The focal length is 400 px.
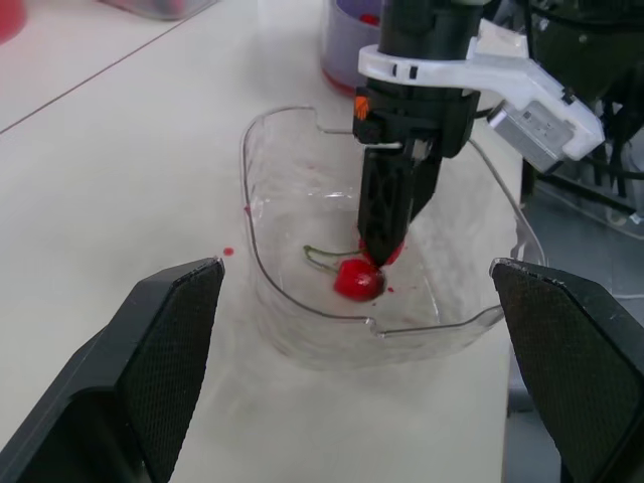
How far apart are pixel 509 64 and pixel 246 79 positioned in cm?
27.8

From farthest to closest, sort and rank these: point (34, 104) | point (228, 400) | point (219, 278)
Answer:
1. point (34, 104)
2. point (228, 400)
3. point (219, 278)

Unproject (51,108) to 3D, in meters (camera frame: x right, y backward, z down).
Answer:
(-0.218, -0.316, -0.109)

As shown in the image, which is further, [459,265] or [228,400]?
[459,265]

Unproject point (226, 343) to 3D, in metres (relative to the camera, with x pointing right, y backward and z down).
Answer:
(-0.054, -0.225, 0.057)

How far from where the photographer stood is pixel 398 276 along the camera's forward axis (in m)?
0.27

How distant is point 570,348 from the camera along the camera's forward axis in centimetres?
7.1

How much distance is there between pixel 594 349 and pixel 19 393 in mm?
235

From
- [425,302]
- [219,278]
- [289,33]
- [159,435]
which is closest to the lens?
[159,435]

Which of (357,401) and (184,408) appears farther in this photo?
(357,401)

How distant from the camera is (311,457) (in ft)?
0.65

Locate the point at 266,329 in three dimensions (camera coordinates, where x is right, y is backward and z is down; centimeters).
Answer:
(-3.3, -23.3, 5.1)

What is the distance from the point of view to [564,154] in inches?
6.83

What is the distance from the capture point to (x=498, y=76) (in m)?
0.17

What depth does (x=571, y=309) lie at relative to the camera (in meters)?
0.07

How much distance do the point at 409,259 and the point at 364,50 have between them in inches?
5.79

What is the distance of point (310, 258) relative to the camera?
0.27 metres

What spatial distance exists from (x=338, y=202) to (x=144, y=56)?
0.25 metres

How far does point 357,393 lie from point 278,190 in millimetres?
158

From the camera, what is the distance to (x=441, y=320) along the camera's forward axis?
0.26m

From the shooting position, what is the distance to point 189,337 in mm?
77

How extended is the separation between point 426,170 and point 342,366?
0.400 ft

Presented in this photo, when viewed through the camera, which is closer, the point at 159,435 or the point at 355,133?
the point at 159,435
